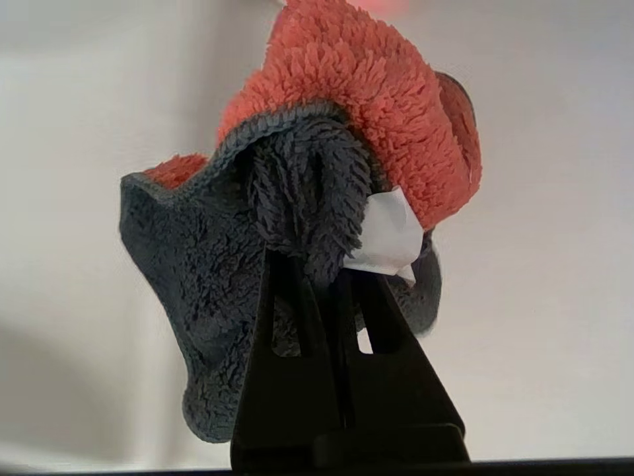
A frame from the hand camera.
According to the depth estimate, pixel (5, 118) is 35.9 centimeters from the camera.
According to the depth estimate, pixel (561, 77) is 28.1 centimeters from the camera.
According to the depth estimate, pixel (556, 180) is 29.0 centimeters from the camera.
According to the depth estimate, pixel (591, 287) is 30.0 centimeters from the camera.
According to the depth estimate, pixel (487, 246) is 29.7 centimeters from the camera.
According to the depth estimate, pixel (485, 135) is 28.6 centimeters from the camera.
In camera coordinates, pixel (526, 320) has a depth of 30.3 centimeters.
